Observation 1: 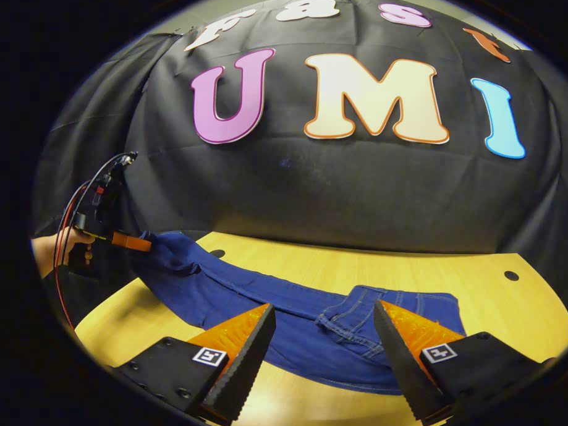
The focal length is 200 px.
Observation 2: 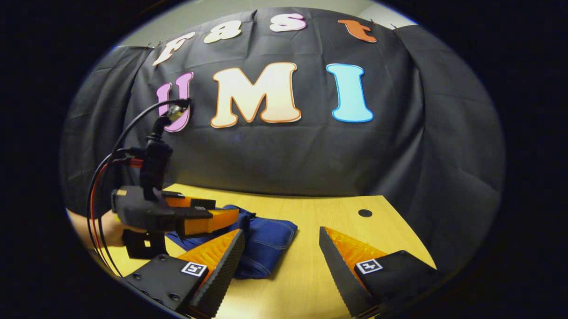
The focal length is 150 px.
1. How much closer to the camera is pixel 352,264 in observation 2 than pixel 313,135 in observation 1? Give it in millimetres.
376 mm.
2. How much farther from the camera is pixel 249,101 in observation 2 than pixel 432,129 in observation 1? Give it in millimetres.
202 mm.
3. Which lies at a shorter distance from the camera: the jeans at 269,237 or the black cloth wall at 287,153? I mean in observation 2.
The jeans.
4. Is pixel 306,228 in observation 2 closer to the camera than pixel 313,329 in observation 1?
No.
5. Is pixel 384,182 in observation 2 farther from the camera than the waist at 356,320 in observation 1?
Yes.
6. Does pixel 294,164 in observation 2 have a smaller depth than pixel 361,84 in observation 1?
No.
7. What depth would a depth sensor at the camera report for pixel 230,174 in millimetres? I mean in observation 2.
Around 630 mm.
